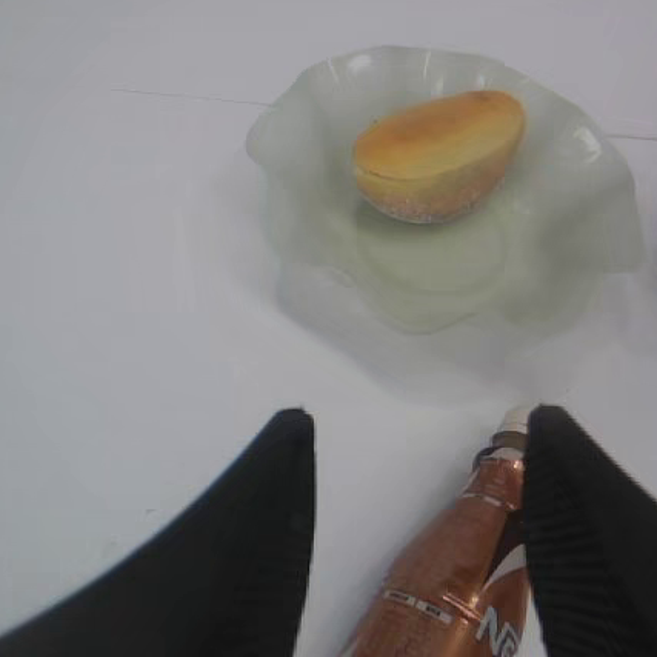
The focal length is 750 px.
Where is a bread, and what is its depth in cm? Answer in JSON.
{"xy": [431, 160], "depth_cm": 40.5}
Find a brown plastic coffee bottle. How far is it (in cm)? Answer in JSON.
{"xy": [453, 599], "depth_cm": 26.8}
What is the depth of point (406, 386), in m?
0.384
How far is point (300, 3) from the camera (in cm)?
57.6
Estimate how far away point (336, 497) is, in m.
0.342
